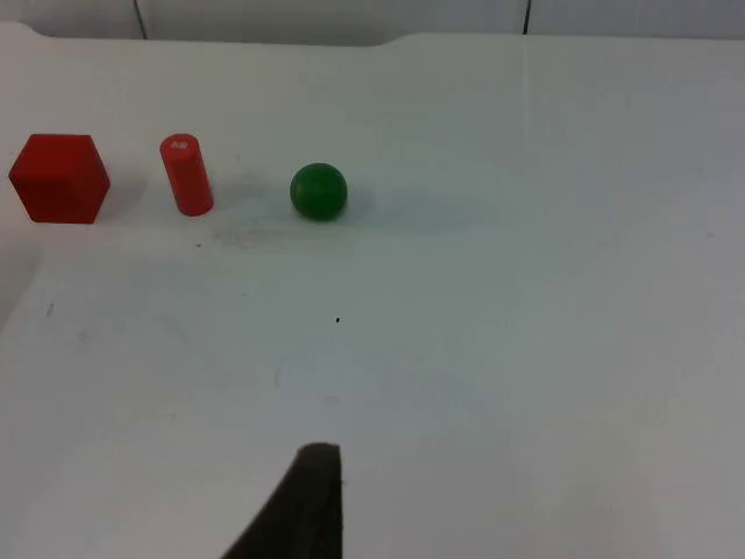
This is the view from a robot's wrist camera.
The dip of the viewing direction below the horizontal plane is 48°.
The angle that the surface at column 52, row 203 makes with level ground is 87°.
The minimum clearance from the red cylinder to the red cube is 5.9cm.
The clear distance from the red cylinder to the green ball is 6.4cm.
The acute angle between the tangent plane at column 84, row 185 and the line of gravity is 3°.
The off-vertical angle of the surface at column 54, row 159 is 89°.
